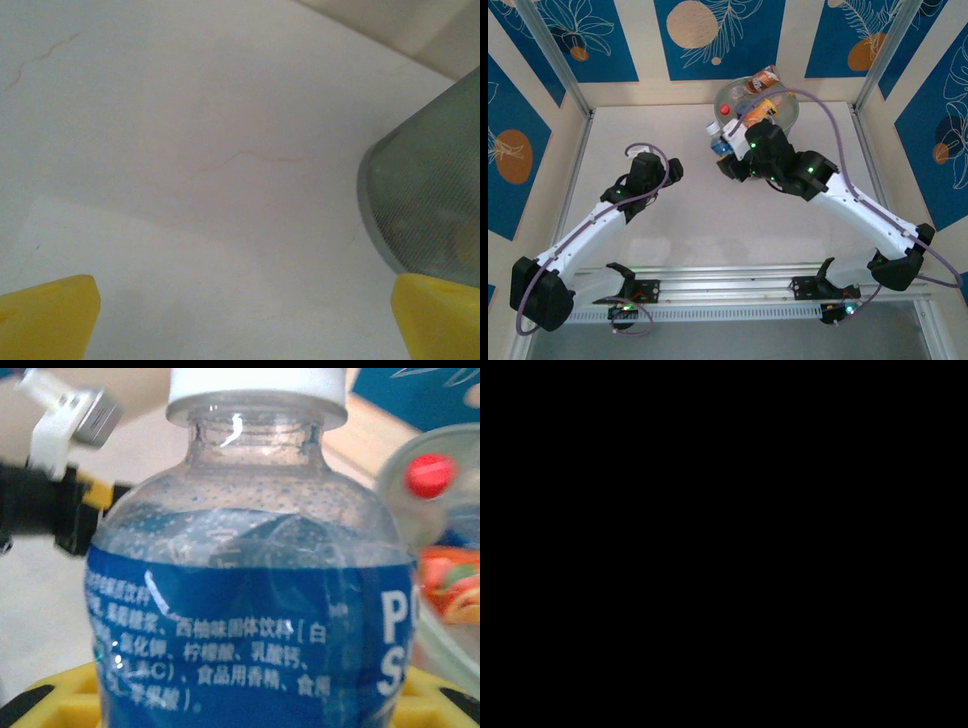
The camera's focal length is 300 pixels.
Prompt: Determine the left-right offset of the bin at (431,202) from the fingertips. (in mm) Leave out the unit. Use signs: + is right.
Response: 172

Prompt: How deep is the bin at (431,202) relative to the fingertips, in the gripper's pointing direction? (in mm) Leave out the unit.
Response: 164

